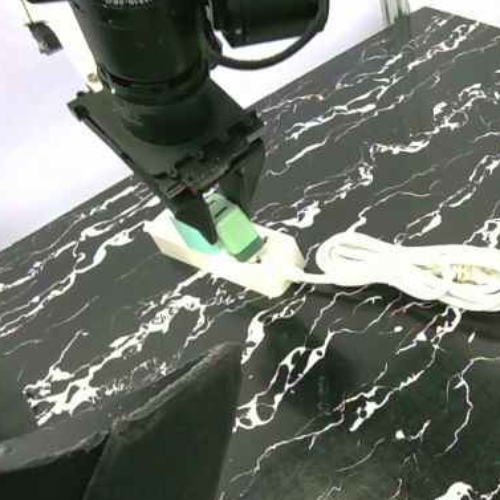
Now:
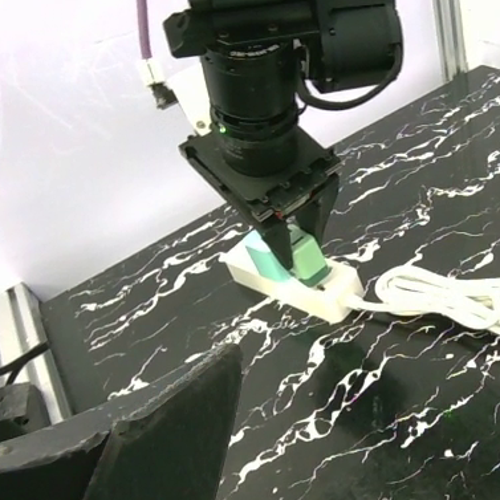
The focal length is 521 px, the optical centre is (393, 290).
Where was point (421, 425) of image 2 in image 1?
[370, 405]
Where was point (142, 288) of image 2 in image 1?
[57, 264]
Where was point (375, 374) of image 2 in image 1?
[320, 352]
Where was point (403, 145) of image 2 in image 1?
[343, 96]
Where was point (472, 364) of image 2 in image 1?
[422, 336]
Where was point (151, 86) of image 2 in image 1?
[29, 27]
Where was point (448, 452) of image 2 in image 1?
[400, 434]
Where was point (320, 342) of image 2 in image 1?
[259, 319]
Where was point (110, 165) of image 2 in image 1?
[7, 123]
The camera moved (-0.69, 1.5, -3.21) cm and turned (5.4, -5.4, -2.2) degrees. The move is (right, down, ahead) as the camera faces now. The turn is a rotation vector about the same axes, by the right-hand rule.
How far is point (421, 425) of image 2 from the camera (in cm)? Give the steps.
Match in image 1: (370, 405)
Lens distortion: small
With the camera's turn undone = (370, 405) rotated by (-5.4, 5.4, 2.2) degrees = (414, 458)
Shift in y = 458 - 425 = 33 px
Pixels from centre = 458 - 290 = 168 px
Depth = (focal length * move down - pixels from centre * move ahead) / shift = (521 * 1.5 - 168 * (-3.21)) / 33 = (781.5 - (-539.28)) / 33 = 1320.78 / 33 = 40.0 cm
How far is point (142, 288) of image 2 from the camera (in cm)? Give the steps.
Match in image 1: (57, 264)
Lens distortion: too large to triangulate
Depth by eye ~ 59.8 cm
